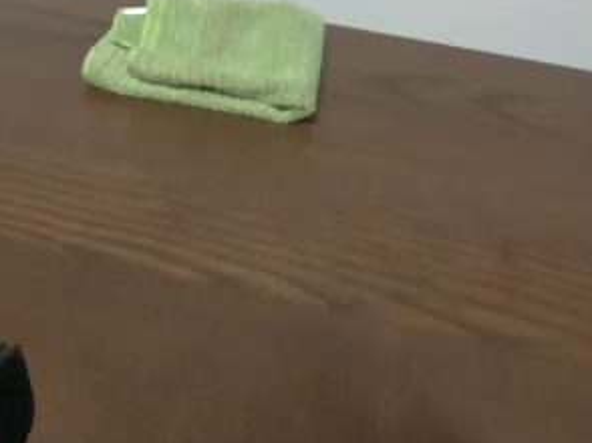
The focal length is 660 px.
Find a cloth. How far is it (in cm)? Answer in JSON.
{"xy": [220, 51], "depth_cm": 48.2}
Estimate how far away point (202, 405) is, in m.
0.272
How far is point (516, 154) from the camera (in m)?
0.467
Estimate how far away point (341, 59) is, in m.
0.563
